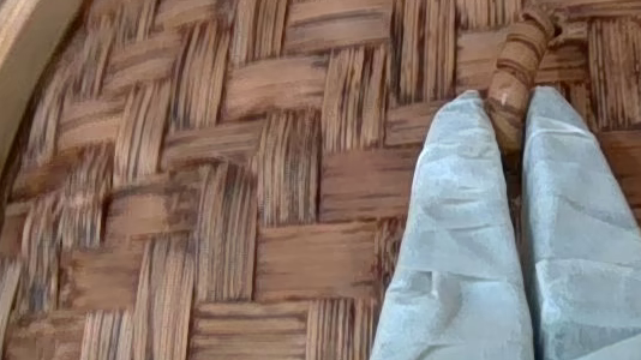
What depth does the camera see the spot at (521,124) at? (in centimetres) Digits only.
12.9

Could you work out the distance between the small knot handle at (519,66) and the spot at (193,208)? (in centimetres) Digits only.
7.7

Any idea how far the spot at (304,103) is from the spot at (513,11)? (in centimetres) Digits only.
5.0

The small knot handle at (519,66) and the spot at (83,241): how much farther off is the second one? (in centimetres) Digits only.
4.6

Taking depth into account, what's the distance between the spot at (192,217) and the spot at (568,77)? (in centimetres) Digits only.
8.5

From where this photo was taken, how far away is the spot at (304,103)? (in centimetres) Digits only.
17.1

